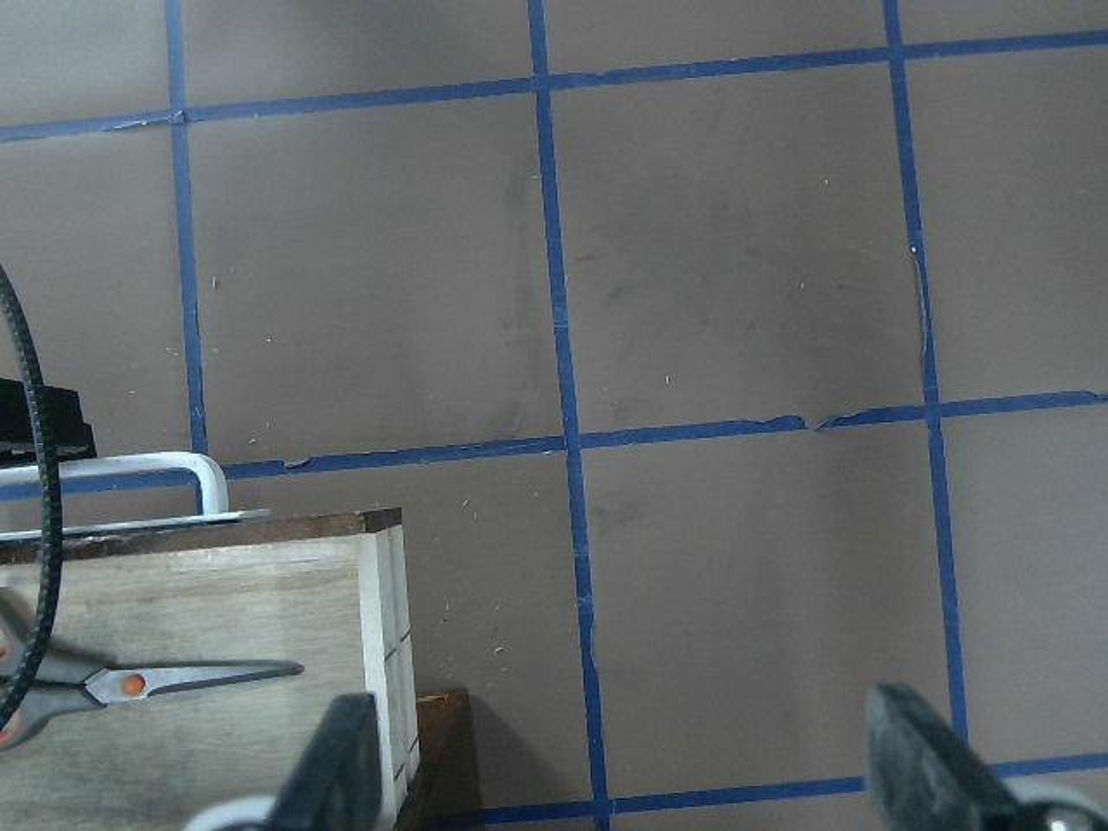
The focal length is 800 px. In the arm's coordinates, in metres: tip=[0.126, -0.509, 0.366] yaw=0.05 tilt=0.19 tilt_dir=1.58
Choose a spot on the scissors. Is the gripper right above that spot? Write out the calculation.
Scissors: at (75, 682)
Going straight down, the gripper lands at: (578, 554)
Gap right in the image ≈ -0.251 m
Gap up in the image ≈ -0.047 m
Image right, in the arm's axes = (cos(yaw), sin(yaw)) = (cos(0.05), sin(0.05)) = (0.999, 0.050)
Image up, in the arm's axes = (-sin(yaw), cos(yaw)) = (-0.050, 0.999)
Move = gap right × image right + gap up × image up = -0.251 × (0.999, 0.050) + (-0.047) × (-0.050, 0.999) = (-0.248, -0.060) m
Goal = tip + move = (0.126, -0.509) + (-0.248, -0.060) = (-0.122, -0.569) m
Distance to move = √((-0.248)² + (-0.060)²) = 0.255 m
Lined up (within 0.02 m)? 0.255 ≥ 0.02, so no
